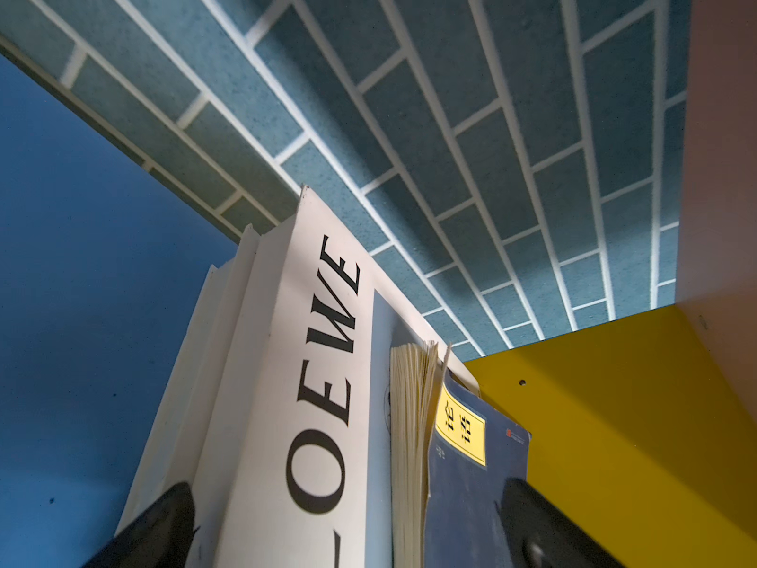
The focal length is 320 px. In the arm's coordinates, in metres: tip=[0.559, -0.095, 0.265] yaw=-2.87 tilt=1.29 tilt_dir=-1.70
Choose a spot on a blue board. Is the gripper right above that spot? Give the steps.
Blue board: at (2, 295)
Going straight down, the gripper lands at: (292, 501)
Gap right in the image ≈ -0.085 m
Gap up in the image ≈ 0.067 m
Image right, in the arm's axes = (cos(yaw), sin(yaw)) = (cos(-2.87), sin(-2.87)) = (-0.963, -0.268)
Image up, in the arm's axes = (-sin(yaw), cos(yaw)) = (0.268, -0.963)
Move = gap right × image right + gap up × image up = -0.085 × (-0.963, -0.268) + 0.067 × (0.268, -0.963) = (0.100, -0.042) m
New position = tip + move = (0.559, -0.095) + (0.100, -0.042) = (0.659, -0.137) m
Distance to move = √(0.100² + (-0.042)²) = 0.108 m
Lined up (within 0.02 m)? 0.108 ≥ 0.02, so no
